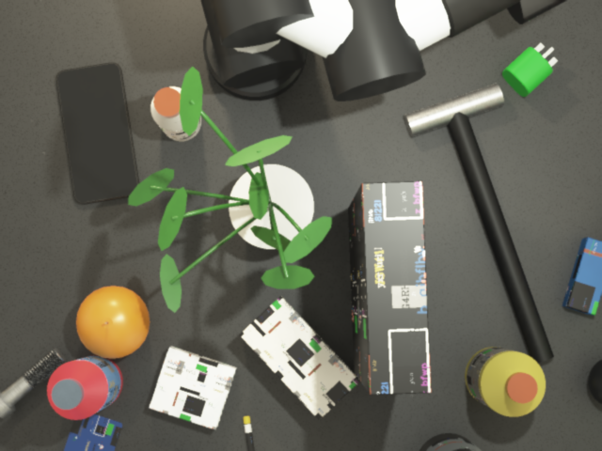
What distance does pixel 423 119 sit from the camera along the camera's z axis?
127.6cm

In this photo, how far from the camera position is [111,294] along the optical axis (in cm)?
122.8

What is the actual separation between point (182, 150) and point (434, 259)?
12.34 inches

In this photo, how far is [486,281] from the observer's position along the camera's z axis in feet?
4.235

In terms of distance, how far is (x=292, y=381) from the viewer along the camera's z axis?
4.006 ft

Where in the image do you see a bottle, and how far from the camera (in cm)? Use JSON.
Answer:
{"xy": [84, 386], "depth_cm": 114.2}

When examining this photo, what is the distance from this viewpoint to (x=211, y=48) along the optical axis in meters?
1.272

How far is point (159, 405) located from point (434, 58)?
1.644ft

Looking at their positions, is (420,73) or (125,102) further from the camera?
(125,102)

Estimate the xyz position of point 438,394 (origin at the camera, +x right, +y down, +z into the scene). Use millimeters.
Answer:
(156, 191, 1283)

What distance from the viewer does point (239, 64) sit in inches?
45.92

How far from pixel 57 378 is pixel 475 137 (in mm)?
527

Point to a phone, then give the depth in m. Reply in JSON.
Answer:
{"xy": [97, 132], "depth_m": 1.293}

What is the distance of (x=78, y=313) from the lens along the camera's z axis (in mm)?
1236

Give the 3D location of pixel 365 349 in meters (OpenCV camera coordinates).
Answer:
(0.059, 0.113, 1.041)

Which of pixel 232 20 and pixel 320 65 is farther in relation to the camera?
pixel 320 65

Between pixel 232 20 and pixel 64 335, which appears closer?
pixel 232 20

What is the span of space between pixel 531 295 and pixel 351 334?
0.678ft

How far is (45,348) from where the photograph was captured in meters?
1.286
